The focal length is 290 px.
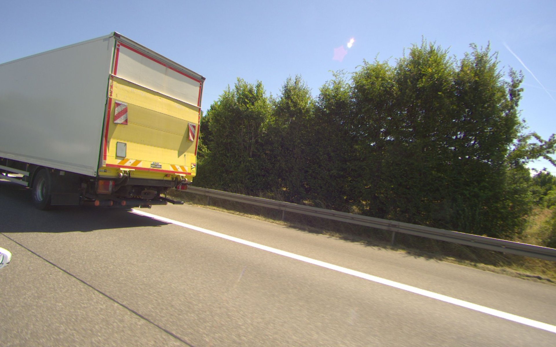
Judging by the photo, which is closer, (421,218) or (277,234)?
(277,234)

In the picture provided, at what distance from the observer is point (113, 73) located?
18.8ft

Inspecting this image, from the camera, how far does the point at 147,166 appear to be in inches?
221

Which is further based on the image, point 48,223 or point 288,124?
point 288,124

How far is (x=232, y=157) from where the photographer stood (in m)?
15.8

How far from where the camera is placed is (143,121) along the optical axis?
544 cm

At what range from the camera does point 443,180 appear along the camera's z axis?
33.2 ft

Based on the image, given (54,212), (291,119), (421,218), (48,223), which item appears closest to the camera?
(48,223)

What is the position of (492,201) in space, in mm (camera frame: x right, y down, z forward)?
(7250, 650, 9728)

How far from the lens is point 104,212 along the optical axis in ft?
26.9

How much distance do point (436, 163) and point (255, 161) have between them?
8.32 metres

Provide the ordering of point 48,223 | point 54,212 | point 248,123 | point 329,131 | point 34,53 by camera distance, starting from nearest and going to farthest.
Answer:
point 48,223 < point 54,212 < point 34,53 < point 329,131 < point 248,123

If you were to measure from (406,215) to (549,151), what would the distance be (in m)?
4.82

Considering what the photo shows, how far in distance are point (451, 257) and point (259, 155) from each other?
30.9 feet

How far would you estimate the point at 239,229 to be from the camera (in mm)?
8290

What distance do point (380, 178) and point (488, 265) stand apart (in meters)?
5.77

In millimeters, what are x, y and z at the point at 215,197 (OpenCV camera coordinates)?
(-2811, 673, 12642)

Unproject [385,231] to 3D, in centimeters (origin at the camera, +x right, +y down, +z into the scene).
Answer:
(389, 177, 1049)

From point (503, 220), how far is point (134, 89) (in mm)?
11419

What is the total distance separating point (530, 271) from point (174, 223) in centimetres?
1049

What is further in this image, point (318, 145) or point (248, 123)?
point (248, 123)

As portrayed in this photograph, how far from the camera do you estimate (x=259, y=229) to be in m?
8.72

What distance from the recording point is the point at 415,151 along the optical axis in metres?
10.3
